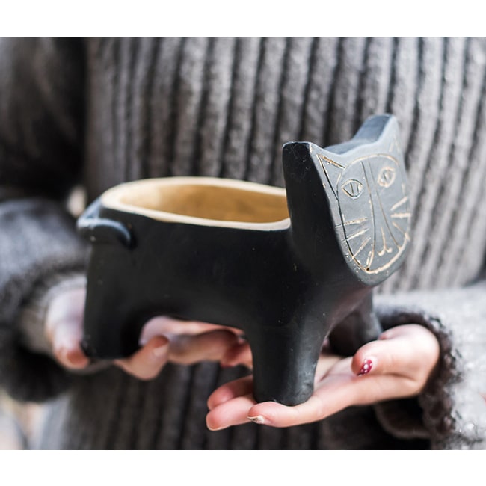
Please tell me the depth of pixel (191,288) as seen from the camera. Report lengths in m. Round it. Reply in plain English.
The z-distance from the camera to pixel (191,288) is 0.54 m.
depth check: pixel (455,253) beyond the cat-shaped planter located at (255,256)? (yes/no)
yes
Could you tell me how far apart pixel (410,321) and the cat-shaped planter located at (255,256) really are in m? Round it. Reply in plain English.
Measured point to point, pixel (410,321) and the cat-shaped planter located at (255,256) are 0.13 m apart.
Check: pixel (410,321) nearer than 0.35 m to camera? (yes/no)
no
How far is pixel (336,250) from me, looking through this camera in m? Round it. Reply in plain English.
By my estimate, pixel (336,250) is 0.49 m from the camera.
How far off is pixel (191,288) from pixel (455,253) in m? Round it. Reply in plain English.
Straight-line distance, pixel (455,253) to pixel (191,288): 0.28 m.
